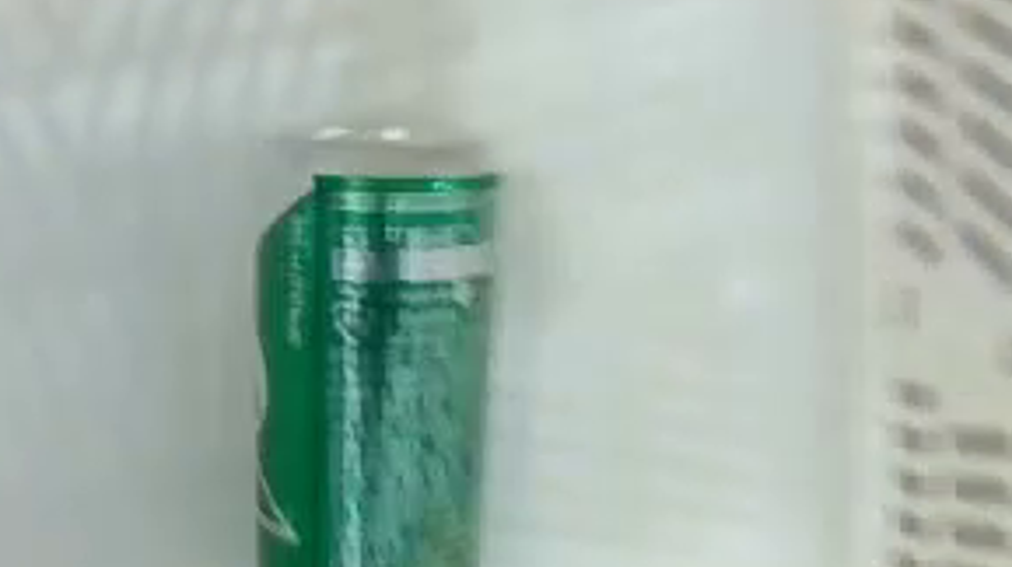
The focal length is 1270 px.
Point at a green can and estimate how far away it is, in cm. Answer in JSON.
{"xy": [376, 453], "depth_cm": 27.2}
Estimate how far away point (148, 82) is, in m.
0.276
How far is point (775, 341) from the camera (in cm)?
31.6
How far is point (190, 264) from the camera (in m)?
0.292
